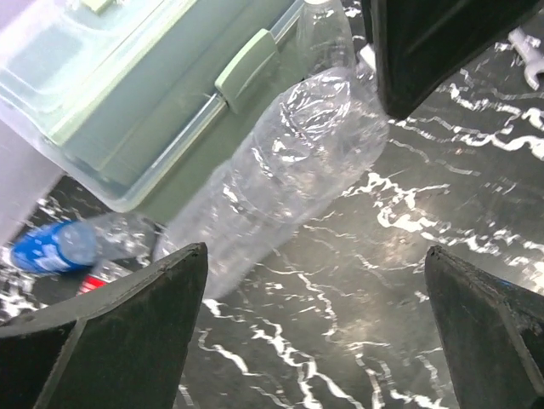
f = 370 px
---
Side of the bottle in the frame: left.
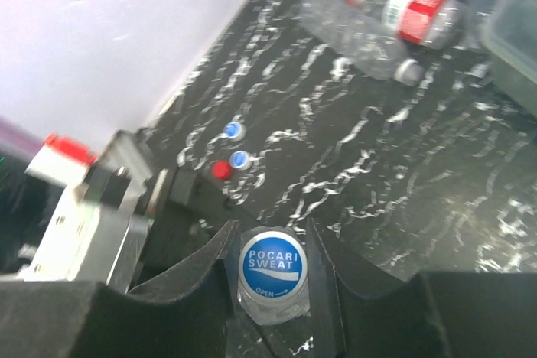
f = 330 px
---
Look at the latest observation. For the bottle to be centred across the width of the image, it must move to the left.
